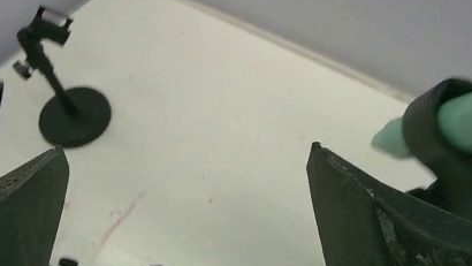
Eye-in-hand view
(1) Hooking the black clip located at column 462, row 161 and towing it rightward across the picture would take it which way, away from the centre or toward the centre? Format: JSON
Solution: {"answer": "away from the centre"}
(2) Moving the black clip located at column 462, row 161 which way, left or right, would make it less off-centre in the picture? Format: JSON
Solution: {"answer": "left"}
